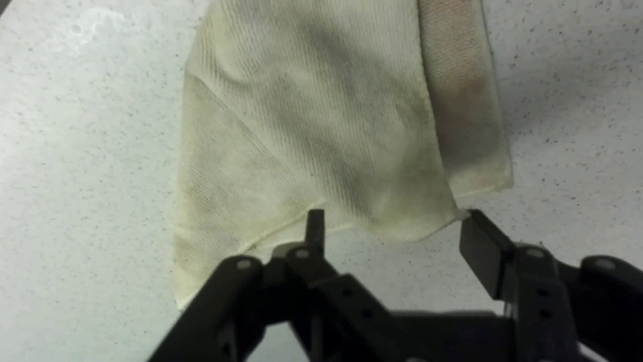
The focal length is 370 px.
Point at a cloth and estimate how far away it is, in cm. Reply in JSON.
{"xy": [340, 87], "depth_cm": 20.2}
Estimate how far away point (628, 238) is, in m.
0.270
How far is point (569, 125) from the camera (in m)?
0.225
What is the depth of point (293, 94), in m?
0.203
